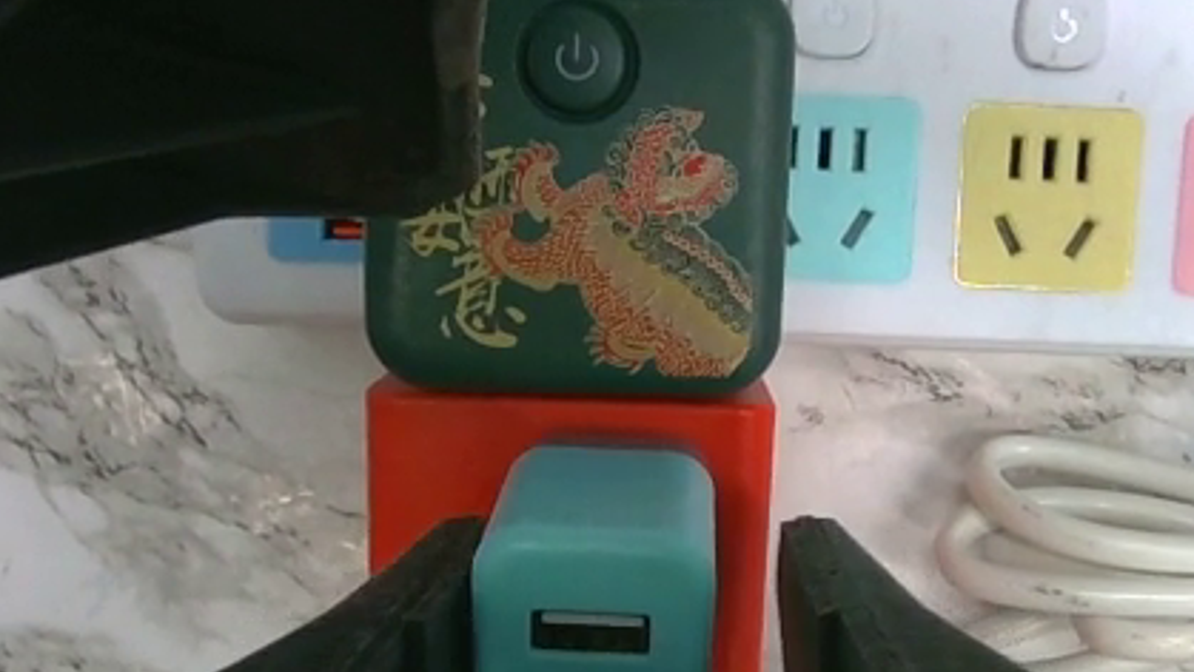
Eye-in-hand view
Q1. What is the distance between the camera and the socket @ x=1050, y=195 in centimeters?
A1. 20.7 cm

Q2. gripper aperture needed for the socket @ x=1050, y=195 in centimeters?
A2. 3.3 cm

